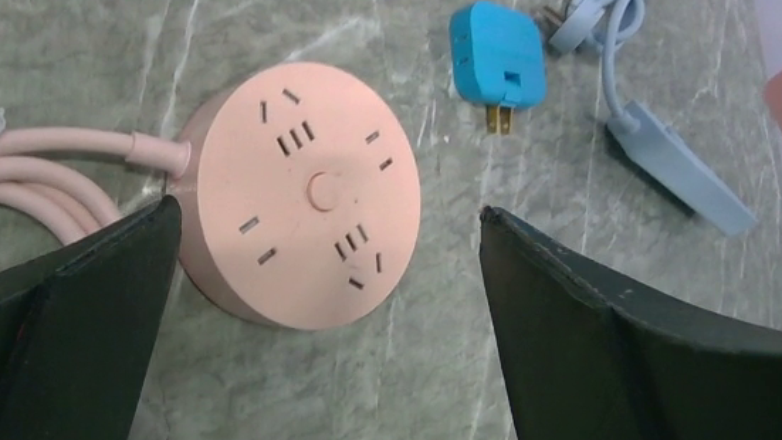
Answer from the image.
Which direction in the camera image, left or right, would you advise sending the gripper so it ends up farther from the plug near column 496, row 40? left
Suppose a radar at the camera lens pinged once. Would the echo off the plug arrive after the echo off the round pink socket hub? yes
Sweeping a ruler's edge top-to-bottom across the picture, which object does it meet first, the round pink socket hub or the plug? the plug
If this photo were rotated 180 degrees, which would then sit nearer the bottom edge, the round pink socket hub or the plug? the plug
To make the plug as far from the camera as the round pink socket hub, which way would the plug need to move, away from the camera or toward the camera? toward the camera
If you stood facing the lens, would the plug be on your right compared to the round pink socket hub? no
